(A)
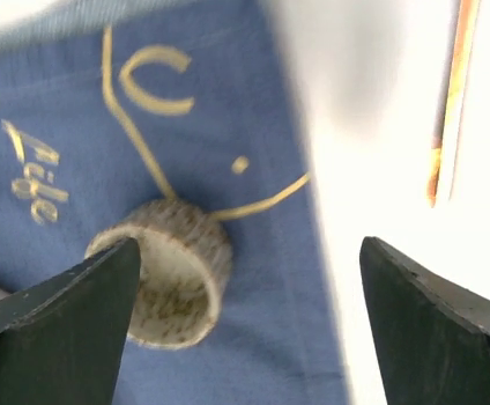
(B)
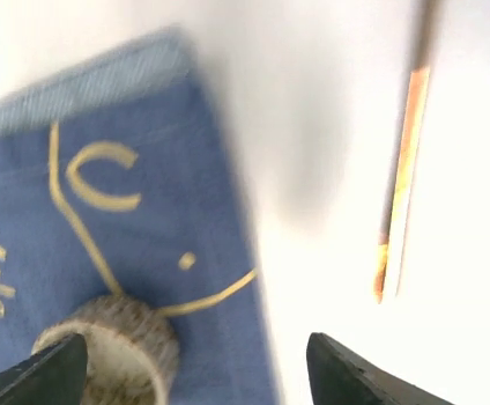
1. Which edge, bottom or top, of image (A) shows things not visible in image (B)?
bottom
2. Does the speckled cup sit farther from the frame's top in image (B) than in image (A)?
yes
